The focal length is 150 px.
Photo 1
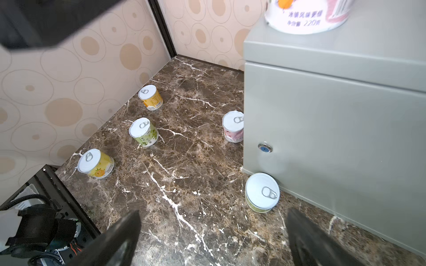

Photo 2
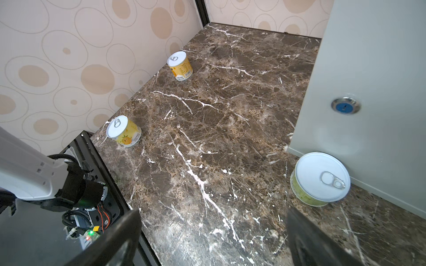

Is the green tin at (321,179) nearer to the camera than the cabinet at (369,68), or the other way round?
The cabinet.
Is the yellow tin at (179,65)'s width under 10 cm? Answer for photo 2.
Yes.
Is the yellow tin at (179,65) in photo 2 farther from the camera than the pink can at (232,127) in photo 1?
Yes.
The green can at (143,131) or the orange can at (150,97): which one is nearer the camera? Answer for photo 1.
The green can.
